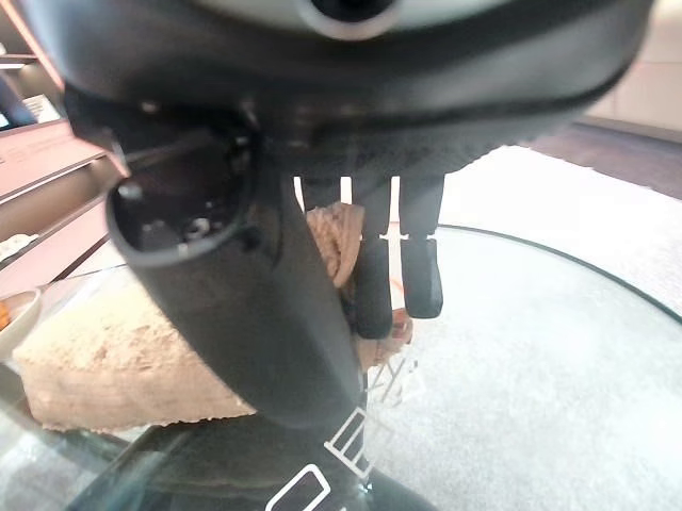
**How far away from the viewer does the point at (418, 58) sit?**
Roughly 48 millimetres.

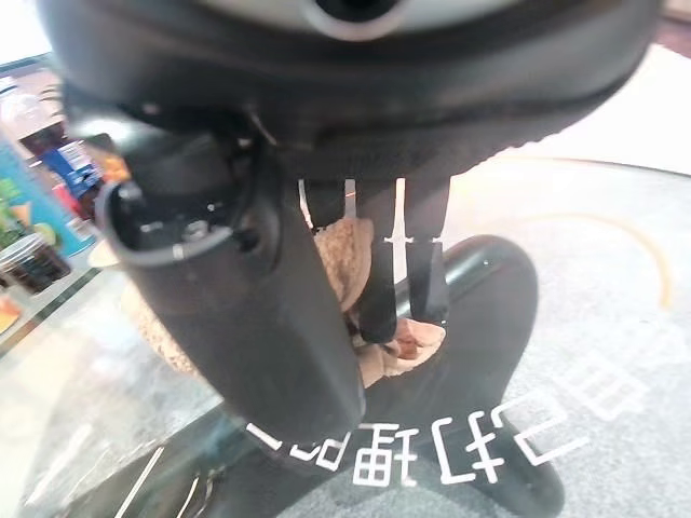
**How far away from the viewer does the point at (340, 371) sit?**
Roughly 85 millimetres.

